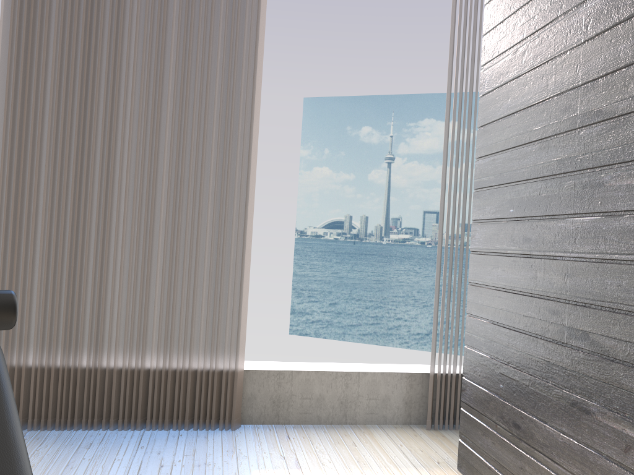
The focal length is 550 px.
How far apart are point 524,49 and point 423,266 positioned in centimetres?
2991

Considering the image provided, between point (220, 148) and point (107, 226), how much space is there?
61cm

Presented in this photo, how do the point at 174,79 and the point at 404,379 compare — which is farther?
the point at 404,379

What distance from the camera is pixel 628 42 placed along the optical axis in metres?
1.42

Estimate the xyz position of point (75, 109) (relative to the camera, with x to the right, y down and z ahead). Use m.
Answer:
(-1.06, -0.56, 2.41)

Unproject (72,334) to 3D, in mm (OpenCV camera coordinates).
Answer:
(-1073, 425, 2406)

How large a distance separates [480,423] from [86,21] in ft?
7.68

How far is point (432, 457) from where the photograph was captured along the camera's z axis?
7.68 feet

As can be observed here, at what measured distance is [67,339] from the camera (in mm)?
2388

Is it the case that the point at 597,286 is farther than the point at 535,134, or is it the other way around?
the point at 535,134

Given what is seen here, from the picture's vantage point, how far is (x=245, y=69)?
8.31 ft

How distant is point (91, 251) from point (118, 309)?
11.1 inches

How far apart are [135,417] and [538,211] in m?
1.89

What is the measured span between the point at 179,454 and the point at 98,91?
158cm

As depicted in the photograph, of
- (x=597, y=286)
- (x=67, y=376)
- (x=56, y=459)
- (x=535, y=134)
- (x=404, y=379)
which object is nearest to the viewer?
(x=597, y=286)

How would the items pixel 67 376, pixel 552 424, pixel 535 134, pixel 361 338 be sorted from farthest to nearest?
pixel 361 338 > pixel 67 376 > pixel 535 134 > pixel 552 424

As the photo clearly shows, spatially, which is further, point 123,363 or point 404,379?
point 404,379

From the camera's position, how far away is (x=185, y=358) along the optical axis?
2.48 meters

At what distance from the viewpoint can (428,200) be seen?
31.3 metres

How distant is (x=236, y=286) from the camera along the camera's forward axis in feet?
8.28

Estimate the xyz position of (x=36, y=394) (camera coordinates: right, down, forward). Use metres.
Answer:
(-1.21, 0.68, 2.37)

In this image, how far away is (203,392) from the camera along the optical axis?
8.18 feet

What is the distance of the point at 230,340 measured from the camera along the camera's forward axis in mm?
2518
